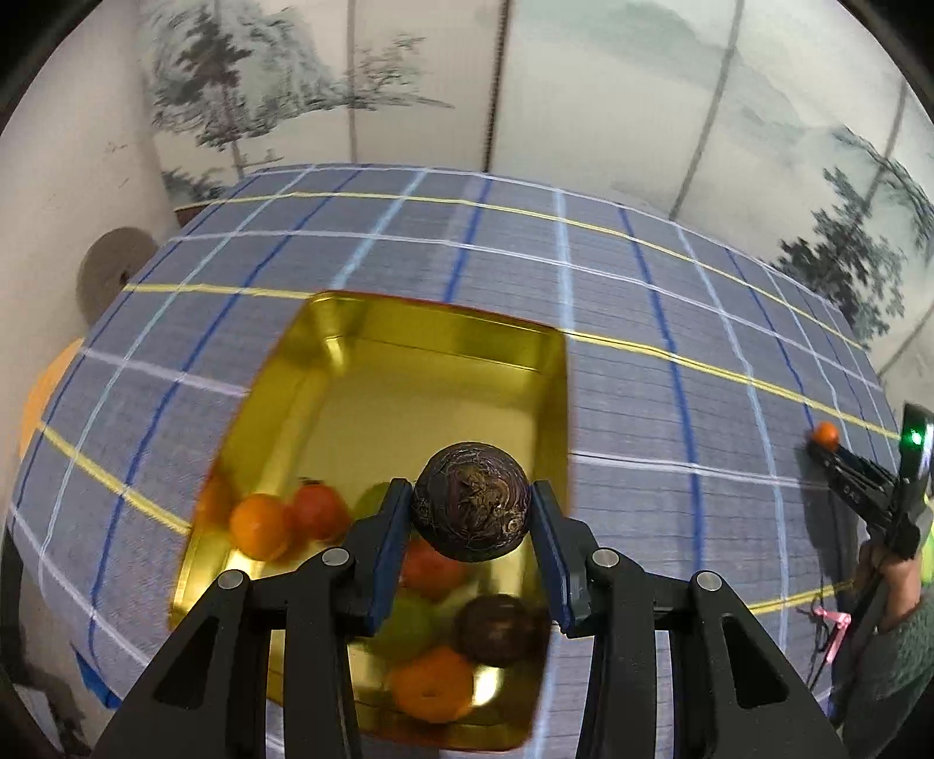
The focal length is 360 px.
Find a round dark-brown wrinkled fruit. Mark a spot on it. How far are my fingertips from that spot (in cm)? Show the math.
Where the fingertips would meet: at (467, 488), depth ≈ 13.1 cm
Round dark-brown wrinkled fruit: at (471, 488), depth ≈ 10.1 cm
Ahead = object depth − fingertip depth = 10.1 − 13.1 = -3.0 cm
Right of the fingertips ≈ 0.1 cm
Down from the fingertips ≈ -0.8 cm
Straight-line distance = √(ahead² + right² + down²) = √((-3.0)² + 0.1² + (-0.8)²) = 3.1 cm
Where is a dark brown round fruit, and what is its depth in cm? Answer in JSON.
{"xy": [494, 631], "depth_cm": 13.6}
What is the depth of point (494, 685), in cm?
14.1
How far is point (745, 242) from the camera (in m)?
0.674
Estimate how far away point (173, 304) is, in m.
0.278
